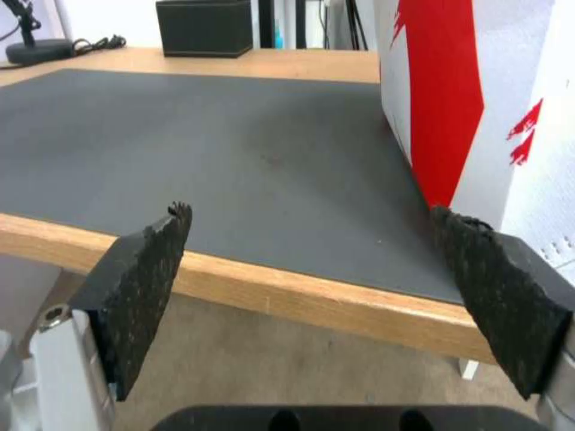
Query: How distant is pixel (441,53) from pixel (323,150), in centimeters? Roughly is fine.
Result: 17 centimeters.
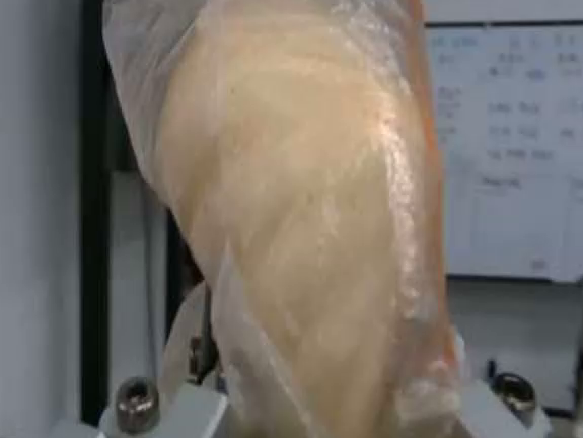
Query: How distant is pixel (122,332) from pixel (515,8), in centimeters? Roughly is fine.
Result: 255 centimeters.
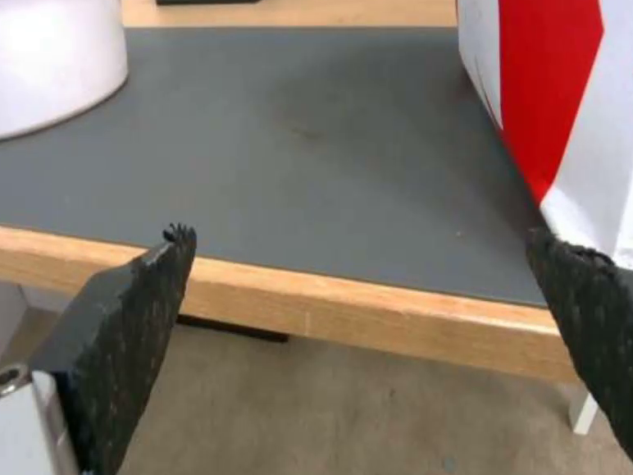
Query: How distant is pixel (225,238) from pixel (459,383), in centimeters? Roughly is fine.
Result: 99 centimeters.
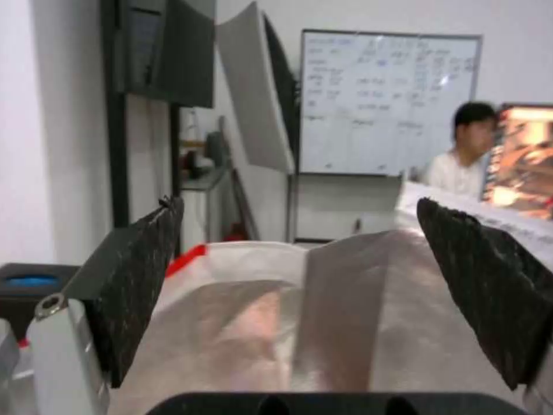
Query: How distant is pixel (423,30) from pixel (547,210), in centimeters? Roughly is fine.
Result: 228 centimeters.
